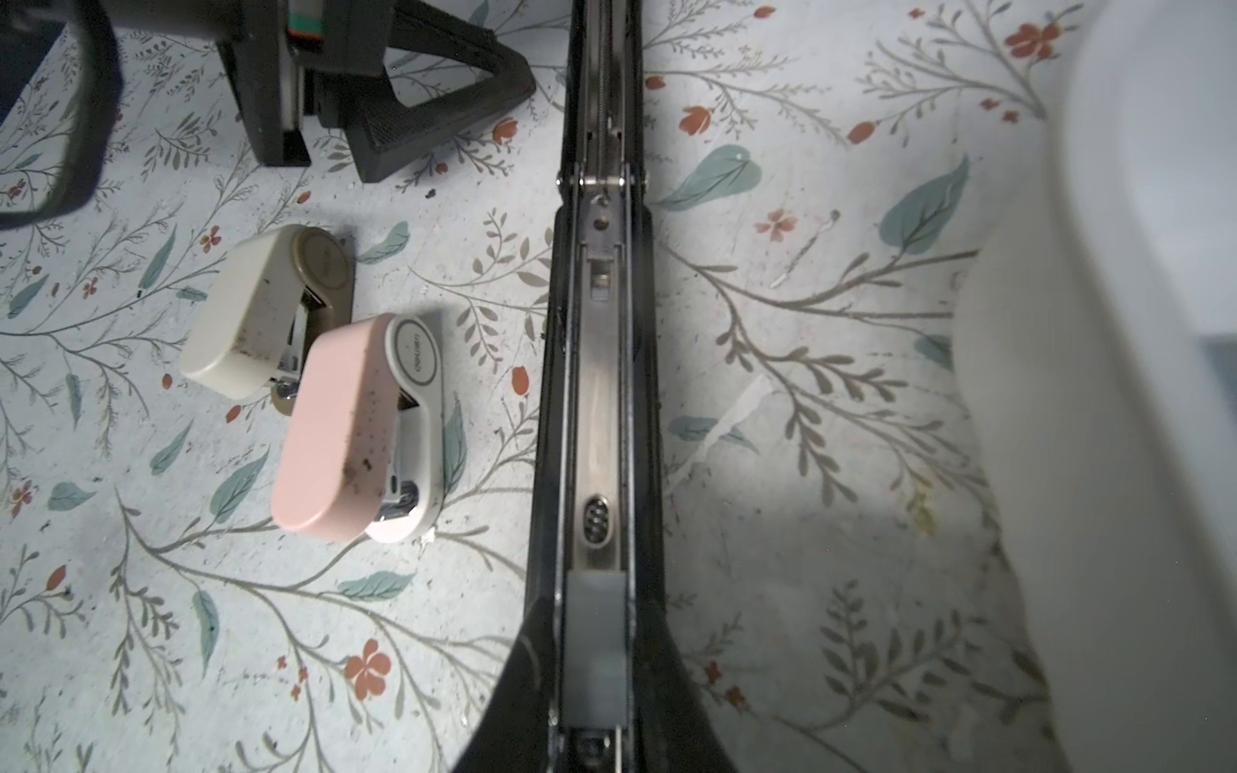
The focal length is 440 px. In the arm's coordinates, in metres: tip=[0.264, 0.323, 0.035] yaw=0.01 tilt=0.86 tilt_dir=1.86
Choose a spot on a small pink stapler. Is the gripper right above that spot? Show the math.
Small pink stapler: at (358, 478)
Spot straight below the gripper: (590, 623)
Offset right in the picture ≈ -0.060 m
Offset up in the picture ≈ 0.031 m
Picture right, in the arm's axes = (cos(yaw), sin(yaw)) = (cos(0.01), sin(0.01)) = (1.000, 0.010)
Picture up, in the arm's axes = (-sin(yaw), cos(yaw)) = (-0.010, 1.000)
Move = offset right × picture right + offset up × picture up = -0.060 × (1.000, 0.010) + 0.031 × (-0.010, 1.000) = (-0.060, 0.030) m
Goal = tip + move = (0.264, 0.323) + (-0.060, 0.030) = (0.204, 0.353) m
Distance to move = √((-0.060)² + 0.030²) = 0.067 m
Lined up (within 0.02 m)? 0.067 ≥ 0.02, so no
